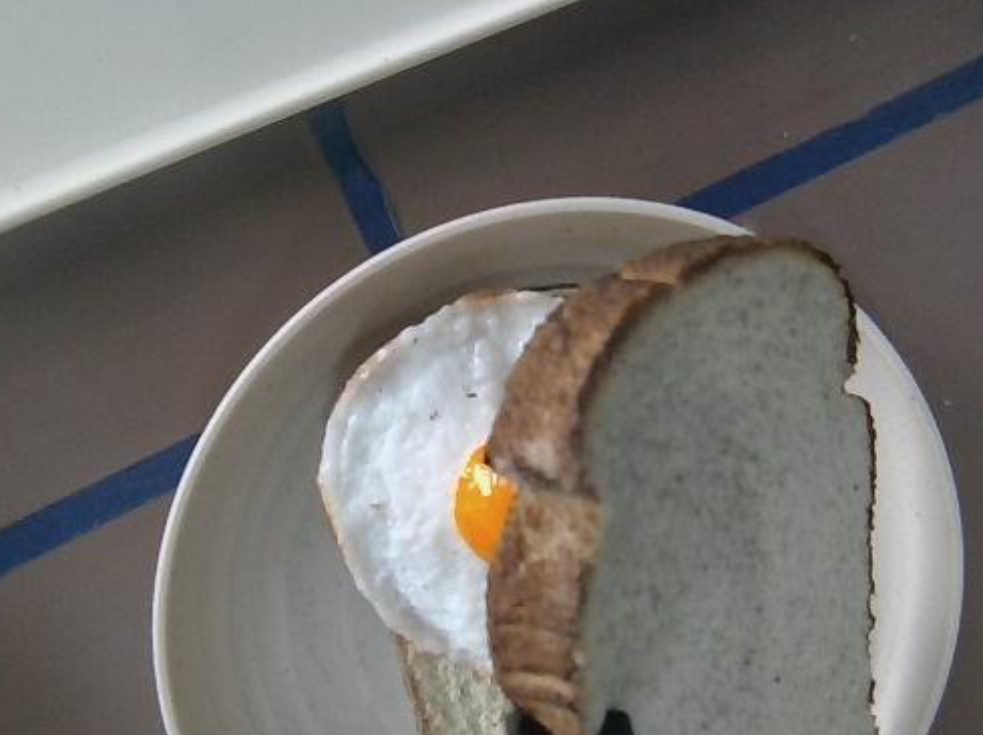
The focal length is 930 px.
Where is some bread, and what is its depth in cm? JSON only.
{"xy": [680, 573], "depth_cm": 14.8}
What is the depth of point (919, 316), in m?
0.255
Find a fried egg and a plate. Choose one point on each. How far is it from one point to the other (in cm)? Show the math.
Fried egg: pixel (417, 503), depth ≈ 20.9 cm
Plate: pixel (278, 671), depth ≈ 23.0 cm
Difference across the image ≈ 5.6 cm
Depth difference = 23.0 − 20.9 = 2.1 cm
Straight-line distance = √(difference across the image² + depth difference²) = √(5.6² + 2.1²) = 6.0 cm
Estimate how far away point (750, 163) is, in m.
0.239
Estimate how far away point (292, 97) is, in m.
0.211
